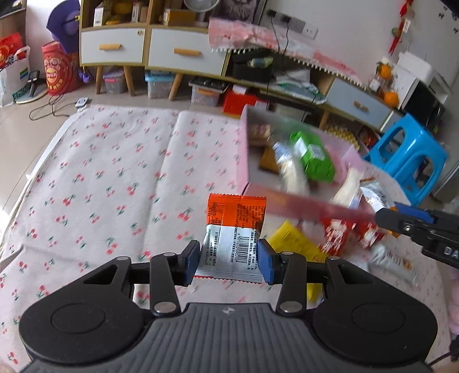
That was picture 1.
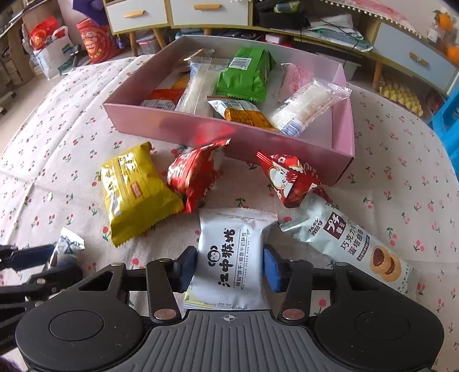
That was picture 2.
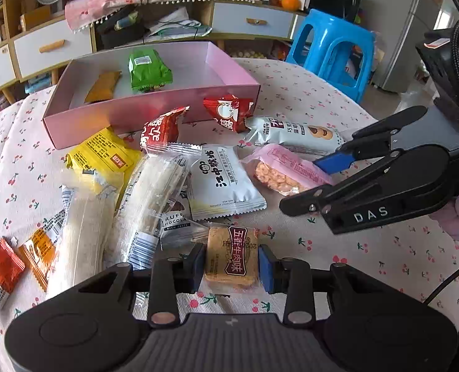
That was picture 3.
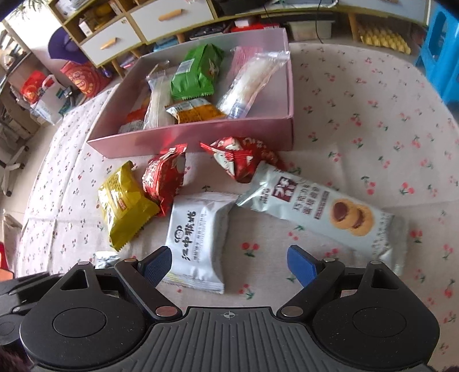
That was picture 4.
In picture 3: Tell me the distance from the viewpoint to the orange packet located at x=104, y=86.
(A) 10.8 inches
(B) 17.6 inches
A
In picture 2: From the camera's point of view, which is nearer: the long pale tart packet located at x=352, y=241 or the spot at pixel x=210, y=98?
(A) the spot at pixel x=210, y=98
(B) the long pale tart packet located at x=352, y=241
B
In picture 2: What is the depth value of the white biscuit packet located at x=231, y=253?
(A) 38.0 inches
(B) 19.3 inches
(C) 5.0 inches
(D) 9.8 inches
C
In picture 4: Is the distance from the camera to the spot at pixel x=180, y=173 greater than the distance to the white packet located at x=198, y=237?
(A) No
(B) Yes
B
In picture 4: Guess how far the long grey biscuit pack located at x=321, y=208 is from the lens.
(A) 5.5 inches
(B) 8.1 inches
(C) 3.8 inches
A
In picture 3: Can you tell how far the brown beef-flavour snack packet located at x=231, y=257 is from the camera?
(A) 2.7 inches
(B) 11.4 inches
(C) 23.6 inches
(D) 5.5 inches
D
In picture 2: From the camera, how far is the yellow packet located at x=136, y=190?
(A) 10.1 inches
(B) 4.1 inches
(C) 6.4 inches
C
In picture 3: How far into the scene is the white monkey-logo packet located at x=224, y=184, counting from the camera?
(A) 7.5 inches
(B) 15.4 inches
A
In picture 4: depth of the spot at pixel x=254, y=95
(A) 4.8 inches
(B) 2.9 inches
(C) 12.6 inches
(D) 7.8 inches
D
